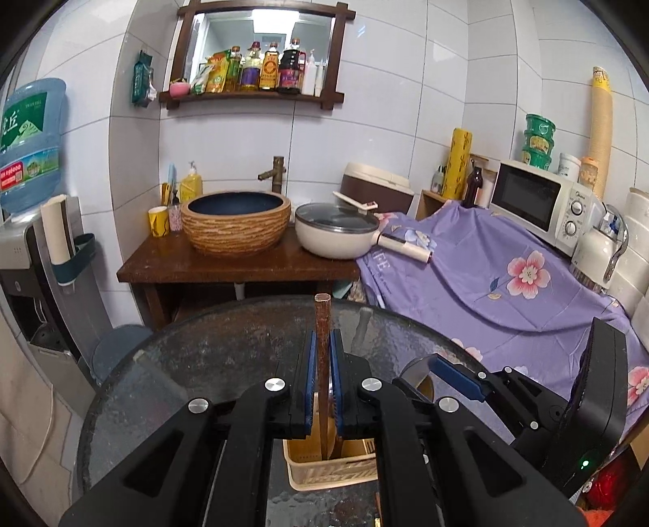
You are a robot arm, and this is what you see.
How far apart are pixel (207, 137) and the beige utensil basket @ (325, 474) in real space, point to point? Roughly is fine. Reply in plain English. They're about 113 cm apart.
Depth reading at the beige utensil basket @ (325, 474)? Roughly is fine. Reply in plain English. The beige utensil basket @ (325, 474) sits about 18 cm away.
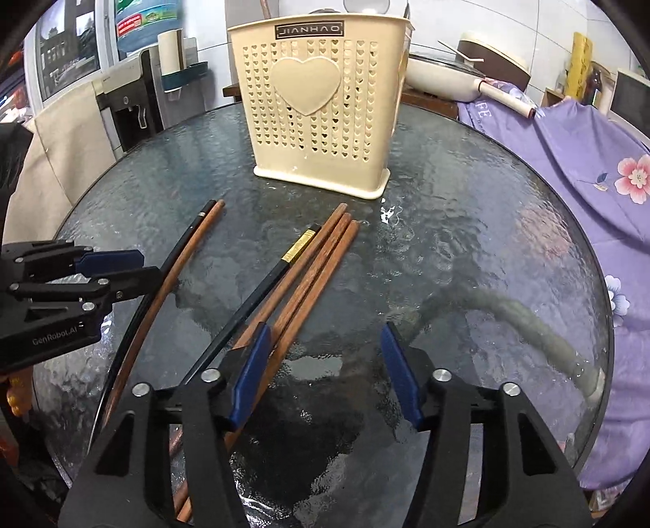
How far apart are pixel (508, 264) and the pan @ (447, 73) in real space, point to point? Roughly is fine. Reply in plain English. They're about 63 cm apart.
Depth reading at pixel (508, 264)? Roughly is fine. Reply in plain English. Pixel (508, 264) sits about 17 cm away.
